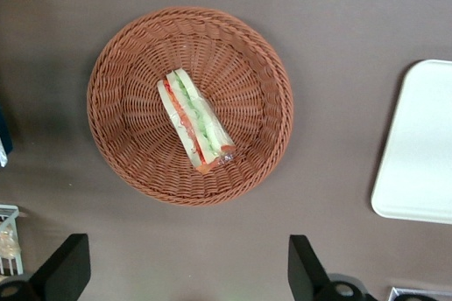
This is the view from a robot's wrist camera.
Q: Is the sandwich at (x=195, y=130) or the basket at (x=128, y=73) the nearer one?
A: The sandwich.
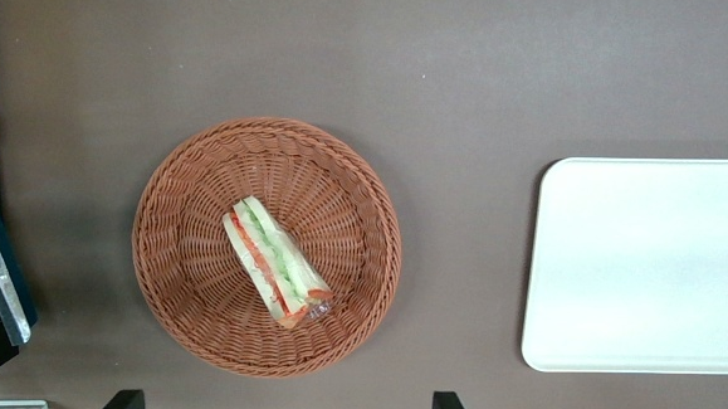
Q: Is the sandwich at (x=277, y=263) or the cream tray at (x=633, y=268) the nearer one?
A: The sandwich.
